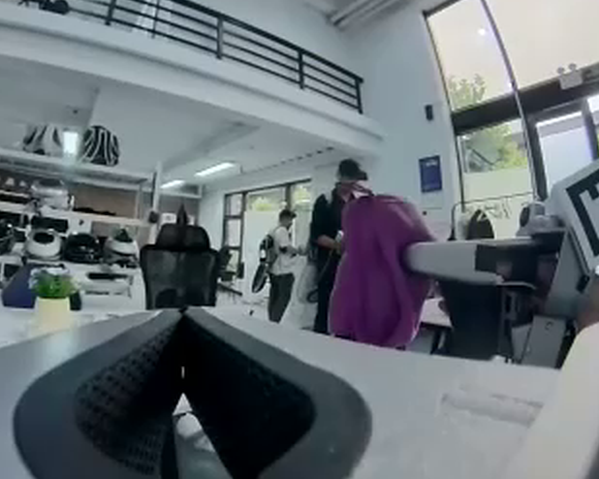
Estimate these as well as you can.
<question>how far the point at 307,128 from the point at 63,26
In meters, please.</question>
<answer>2.77</answer>
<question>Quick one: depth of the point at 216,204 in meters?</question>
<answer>6.17</answer>
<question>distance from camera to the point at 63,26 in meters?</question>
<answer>1.36</answer>
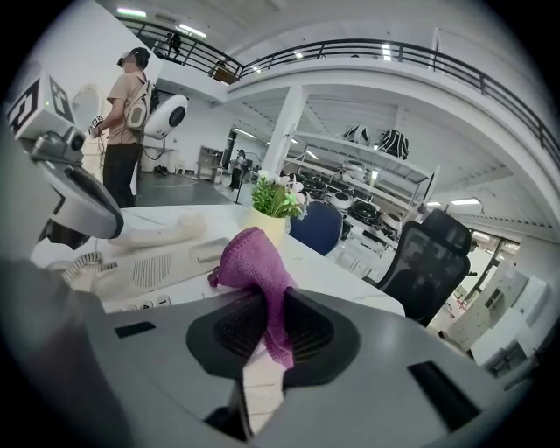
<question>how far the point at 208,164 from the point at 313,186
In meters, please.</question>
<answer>4.43</answer>
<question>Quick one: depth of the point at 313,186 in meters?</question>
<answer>1.70</answer>
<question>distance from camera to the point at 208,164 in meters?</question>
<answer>4.38</answer>
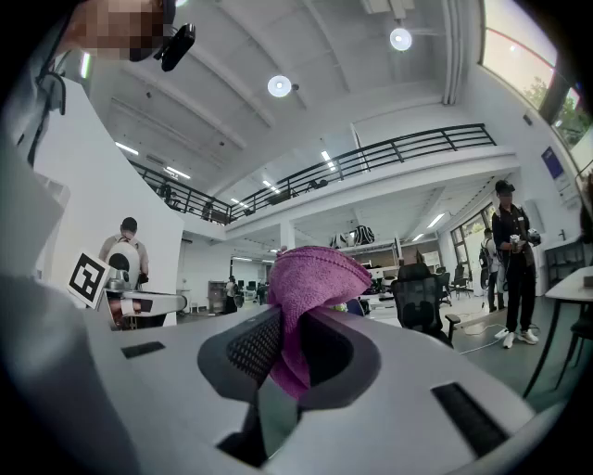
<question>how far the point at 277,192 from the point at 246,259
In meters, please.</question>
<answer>3.62</answer>
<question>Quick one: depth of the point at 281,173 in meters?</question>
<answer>6.16</answer>
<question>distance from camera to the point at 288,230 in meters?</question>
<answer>3.01</answer>
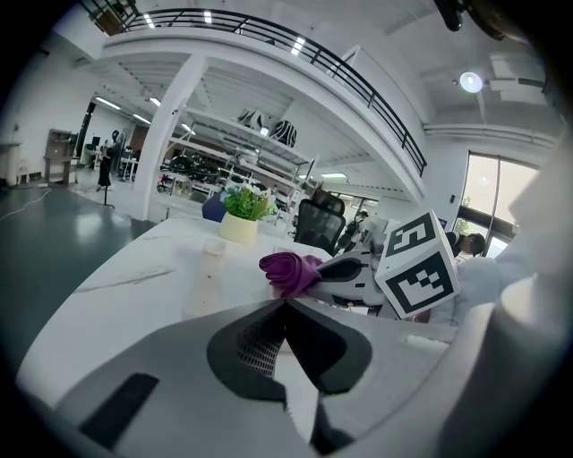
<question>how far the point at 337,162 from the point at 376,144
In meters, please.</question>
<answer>1.58</answer>
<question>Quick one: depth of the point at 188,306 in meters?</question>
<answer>0.12</answer>
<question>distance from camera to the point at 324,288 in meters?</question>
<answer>0.17</answer>
